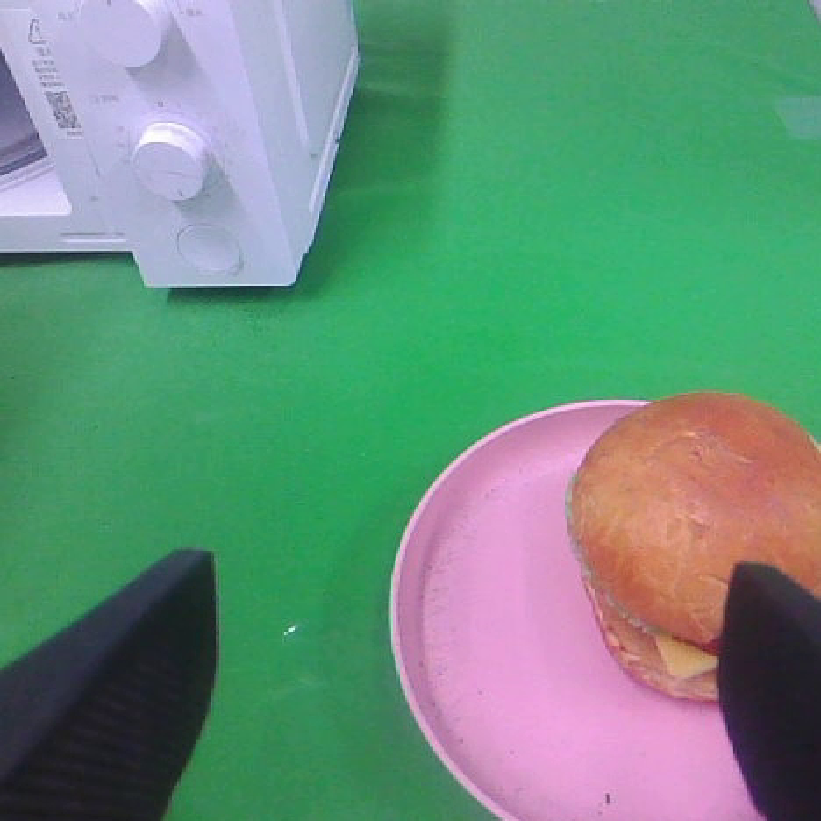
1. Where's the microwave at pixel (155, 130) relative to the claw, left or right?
Left.
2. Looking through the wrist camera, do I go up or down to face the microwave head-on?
Up.
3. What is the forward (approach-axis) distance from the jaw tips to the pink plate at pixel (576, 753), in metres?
0.165 m.
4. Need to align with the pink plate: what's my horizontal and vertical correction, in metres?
Right 0.042 m, down 0.180 m.
